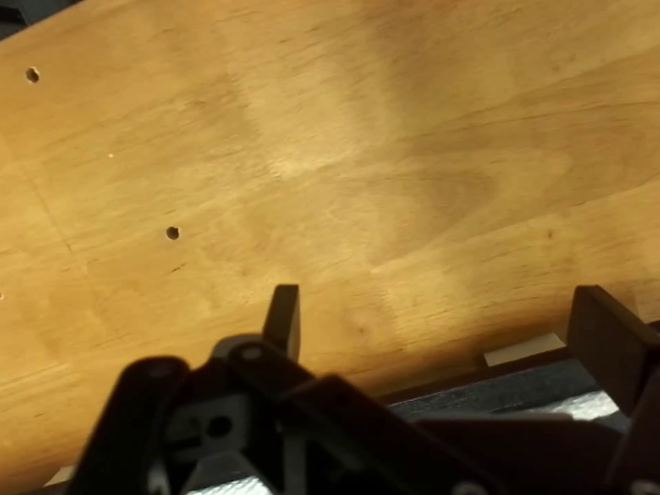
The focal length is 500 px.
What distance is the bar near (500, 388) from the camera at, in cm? 30.1 cm
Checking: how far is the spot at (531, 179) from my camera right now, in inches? 12.3 in
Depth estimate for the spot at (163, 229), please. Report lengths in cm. 35.9 cm
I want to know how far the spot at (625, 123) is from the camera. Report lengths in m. 0.293 m
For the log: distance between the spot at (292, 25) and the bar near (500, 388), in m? 0.251 m
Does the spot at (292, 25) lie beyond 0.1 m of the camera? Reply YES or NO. YES
